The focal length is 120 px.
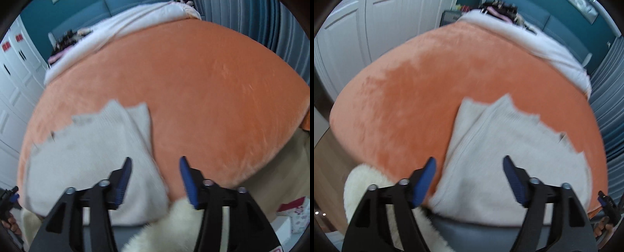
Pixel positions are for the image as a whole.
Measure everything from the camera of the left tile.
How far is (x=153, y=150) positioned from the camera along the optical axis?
22.1 centimetres

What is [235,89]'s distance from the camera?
0.860ft

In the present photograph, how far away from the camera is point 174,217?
0.515 feet

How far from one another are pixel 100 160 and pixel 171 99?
206mm

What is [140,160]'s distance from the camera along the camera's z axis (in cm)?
20.7

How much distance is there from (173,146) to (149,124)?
67 millimetres

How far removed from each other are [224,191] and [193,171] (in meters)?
0.031

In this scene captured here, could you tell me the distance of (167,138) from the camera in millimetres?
228

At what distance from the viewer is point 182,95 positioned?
0.278 metres

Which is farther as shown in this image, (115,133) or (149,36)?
(149,36)

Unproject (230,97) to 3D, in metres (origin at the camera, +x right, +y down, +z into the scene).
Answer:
(0.185, -0.082, 0.252)

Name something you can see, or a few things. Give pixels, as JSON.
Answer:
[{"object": "wooden floor", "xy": [281, 164]}]

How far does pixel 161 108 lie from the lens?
0.270 metres

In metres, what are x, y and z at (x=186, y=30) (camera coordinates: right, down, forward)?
(0.206, -0.694, 0.598)

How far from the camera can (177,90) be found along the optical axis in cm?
28.9

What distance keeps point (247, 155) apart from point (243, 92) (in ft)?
0.590

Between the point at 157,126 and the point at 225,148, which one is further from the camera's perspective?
the point at 157,126

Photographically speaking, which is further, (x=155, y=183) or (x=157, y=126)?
(x=157, y=126)
